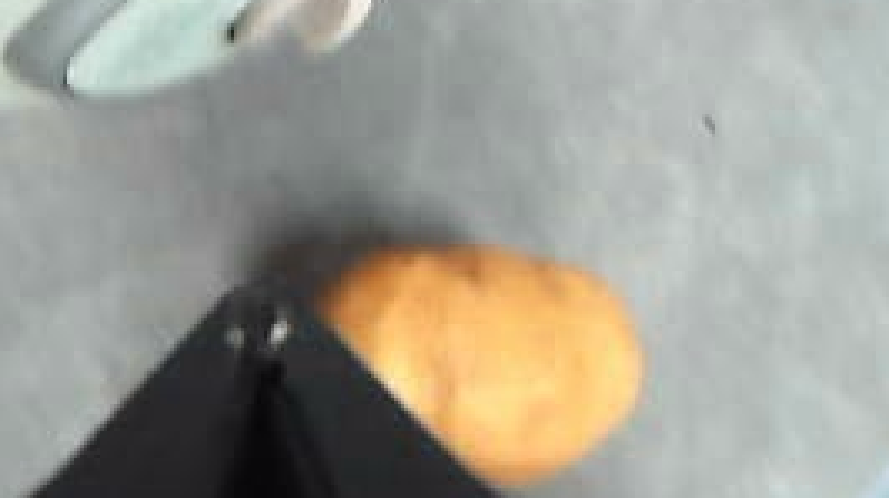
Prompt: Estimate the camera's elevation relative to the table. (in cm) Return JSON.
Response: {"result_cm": 33.0}

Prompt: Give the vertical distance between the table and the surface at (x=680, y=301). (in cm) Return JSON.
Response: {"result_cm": 0.0}

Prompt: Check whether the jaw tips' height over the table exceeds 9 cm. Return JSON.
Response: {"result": true}

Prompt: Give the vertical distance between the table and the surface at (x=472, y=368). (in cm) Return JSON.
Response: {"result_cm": 4.1}

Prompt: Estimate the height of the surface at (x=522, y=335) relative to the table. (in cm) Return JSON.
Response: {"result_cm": 4.2}

